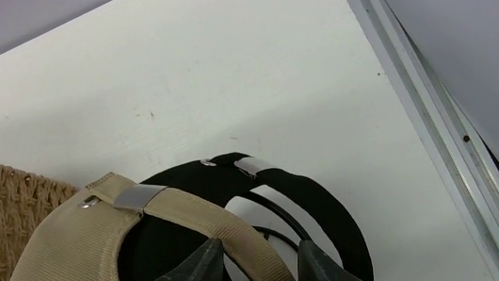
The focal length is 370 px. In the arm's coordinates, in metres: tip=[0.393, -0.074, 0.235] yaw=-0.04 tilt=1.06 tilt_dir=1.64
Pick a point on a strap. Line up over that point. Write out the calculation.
Strap: pixel (191, 214)
Going straight down, the gripper lands at: (255, 242)
Gap right in the picture ≈ -0.027 m
Gap up in the picture ≈ 0.012 m
Picture right, in the arm's axes = (cos(yaw), sin(yaw)) = (cos(-0.04), sin(-0.04)) = (0.999, -0.040)
Picture up, in the arm's axes = (-sin(yaw), cos(yaw)) = (0.040, 0.999)
Move = gap right × picture right + gap up × picture up = -0.027 × (0.999, -0.040) + 0.012 × (0.040, 0.999) = (-0.026, 0.013) m
New position = tip + move = (0.393, -0.074) + (-0.026, 0.013) = (0.367, -0.061) m
Distance to move = √((-0.026)² + 0.013²) = 0.029 m
Lined up before moving (within 0.02 m)? 0.029 ≥ 0.02, so no
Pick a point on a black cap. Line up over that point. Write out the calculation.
Black cap: pixel (344, 224)
Going straight down, the gripper lands at: (255, 242)
Gap right in the picture ≈ 0.038 m
Gap up in the picture ≈ 0.009 m
Picture right, in the arm's axes = (cos(yaw), sin(yaw)) = (cos(-0.04), sin(-0.04)) = (0.999, -0.040)
Picture up, in the arm's axes = (-sin(yaw), cos(yaw)) = (0.040, 0.999)
Move = gap right × picture right + gap up × picture up = 0.038 × (0.999, -0.040) + 0.009 × (0.040, 0.999) = (0.038, 0.007) m
New position = tip + move = (0.393, -0.074) + (0.038, 0.007) = (0.431, -0.067) m
Distance to move = √(0.038² + 0.007²) = 0.039 m
Lined up before moving (within 0.02 m)? 0.039 ≥ 0.02, so no
